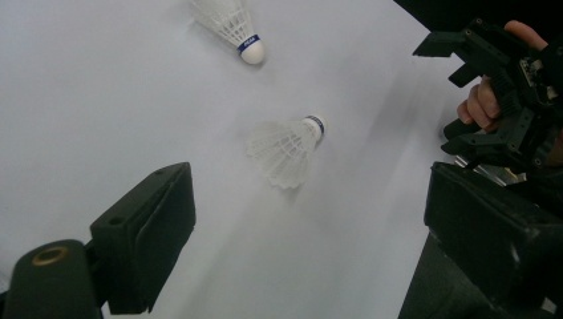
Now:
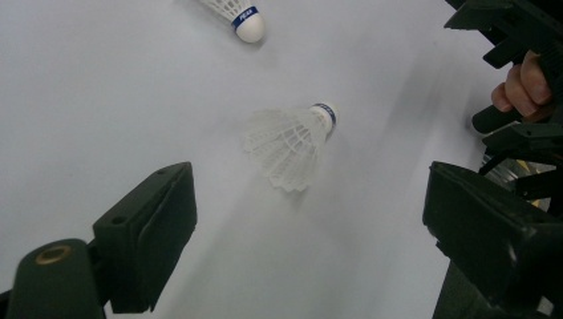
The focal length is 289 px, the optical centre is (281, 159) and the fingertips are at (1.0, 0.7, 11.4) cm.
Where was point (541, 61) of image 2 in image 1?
[491, 83]
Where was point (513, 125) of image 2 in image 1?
[464, 135]
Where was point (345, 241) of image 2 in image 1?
[334, 232]
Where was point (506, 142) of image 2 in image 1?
[459, 149]
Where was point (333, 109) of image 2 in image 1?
[322, 120]
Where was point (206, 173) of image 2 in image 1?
[214, 174]
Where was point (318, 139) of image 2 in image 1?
[309, 145]
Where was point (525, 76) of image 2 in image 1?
[480, 94]
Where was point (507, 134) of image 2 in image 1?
[458, 143]
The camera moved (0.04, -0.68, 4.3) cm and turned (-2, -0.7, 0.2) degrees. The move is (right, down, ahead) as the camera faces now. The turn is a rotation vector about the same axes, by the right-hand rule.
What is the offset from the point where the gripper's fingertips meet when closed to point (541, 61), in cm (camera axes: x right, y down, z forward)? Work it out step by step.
Same point in image 1: (491, 83)
Lens distortion: small
With the camera's turn undone = (491, 83) rotated by (2, 0.7, -0.2) degrees = (498, 71)
Parallax in x = 498 - 541 = -43 px
Pixels from centre = 498 - 281 = 217 px
Depth = (focal length * move right - pixels from centre * move ahead) / parallax = (289 * 0.04 - 217 * 4.3) / (-43) = (11.56 - 933.1) / (-43) = -921.54 / (-43) = 21.4 cm
Right of the camera ≈ 19.4 cm
Down from the camera ≈ -7.3 cm
From the fingertips = (right, down, depth) - fingertips = (19.4, -7.3, 21.4) - (1.0, 0.7, 11.4) = (18.4, -8.0, 10.0) cm
If I closed now, would that point be between the fingertips? no
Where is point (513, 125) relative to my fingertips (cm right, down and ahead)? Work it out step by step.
Same point in image 1: (464, 135)
Lens distortion: small
With the camera's turn undone = (464, 135) rotated by (2, 0.7, -0.2) degrees = (470, 124)
Parallax in x = 470 - 513 = -43 px
Pixels from centre = 470 - 281 = 189 px
Depth = (focal length * move right - pixels from centre * move ahead) / parallax = (289 * 0.04 - 189 * 4.3) / (-43) = (11.56 - 812.7) / (-43) = -801.14 / (-43) = 18.6 cm
Right of the camera ≈ 15.1 cm
Down from the camera ≈ -2.2 cm
From the fingertips = (right, down, depth) - fingertips = (15.1, -2.2, 18.6) - (1.0, 0.7, 11.4) = (14.1, -2.9, 7.2) cm
If I closed now, would that point be between the fingertips? no
